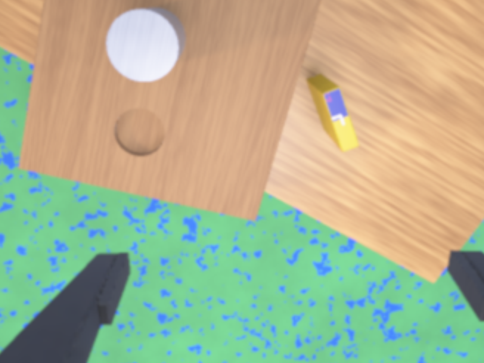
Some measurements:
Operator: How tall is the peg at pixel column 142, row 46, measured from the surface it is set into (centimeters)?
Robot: 6.2 centimeters
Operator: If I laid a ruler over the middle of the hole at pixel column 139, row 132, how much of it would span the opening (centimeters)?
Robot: 3.4 centimeters
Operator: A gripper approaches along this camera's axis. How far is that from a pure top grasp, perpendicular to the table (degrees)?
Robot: 21 degrees
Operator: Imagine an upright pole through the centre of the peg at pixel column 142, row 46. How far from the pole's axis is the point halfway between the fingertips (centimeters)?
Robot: 6.6 centimeters
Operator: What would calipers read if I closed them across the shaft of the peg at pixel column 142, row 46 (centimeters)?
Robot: 3.7 centimeters
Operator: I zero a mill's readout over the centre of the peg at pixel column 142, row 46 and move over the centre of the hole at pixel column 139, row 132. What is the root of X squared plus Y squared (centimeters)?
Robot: 6.4 centimeters
